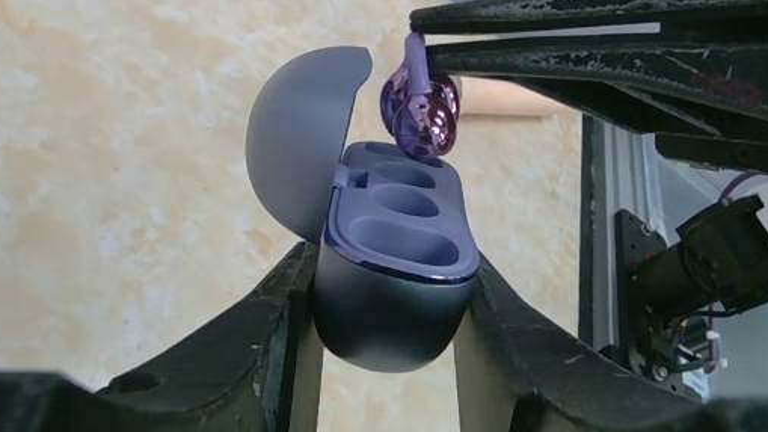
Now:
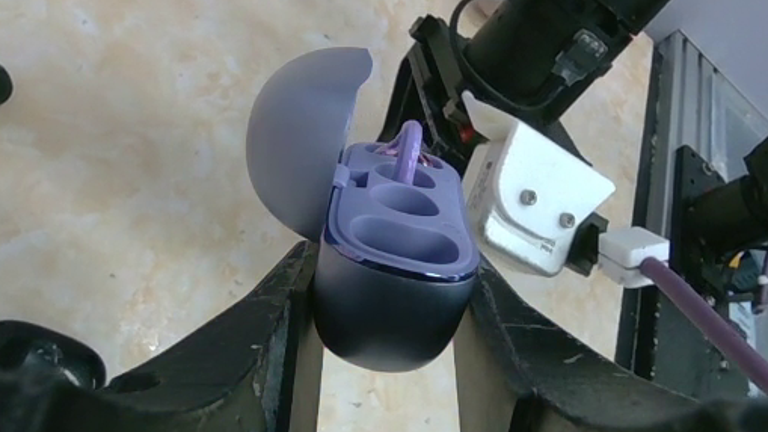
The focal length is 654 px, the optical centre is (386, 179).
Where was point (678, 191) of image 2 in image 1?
[620, 258]
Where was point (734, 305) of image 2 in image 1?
[687, 373]
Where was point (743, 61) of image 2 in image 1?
hidden
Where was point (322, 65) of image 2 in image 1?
moved
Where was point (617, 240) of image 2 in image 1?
hidden
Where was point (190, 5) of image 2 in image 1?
[109, 157]
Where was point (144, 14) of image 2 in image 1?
[59, 177]
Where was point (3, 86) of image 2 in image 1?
out of view
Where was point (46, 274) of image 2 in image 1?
out of view
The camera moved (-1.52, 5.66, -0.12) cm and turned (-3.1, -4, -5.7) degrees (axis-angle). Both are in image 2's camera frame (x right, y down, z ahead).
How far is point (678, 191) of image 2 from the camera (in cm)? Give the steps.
Same point in image 1: (620, 258)
Lens distortion: small
Without the rotation = (620, 258) rotated by (3.1, 4, 5.7) degrees = (664, 250)
Disparity in y = 250 - 191 = 59 px
Pixels from centre = 250 - 179 = 71 px
Depth = (focal length * move down - pixels from centre * move ahead) / disparity = (654 * 5.66 - 71 * (-0.12)) / 59 = (3701.64 - (-8.52)) / 59 = 3710.16 / 59 = 62.9 cm
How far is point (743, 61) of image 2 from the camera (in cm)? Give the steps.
Same point in image 1: hidden, so can't triangulate
Depth ~ 81.9 cm
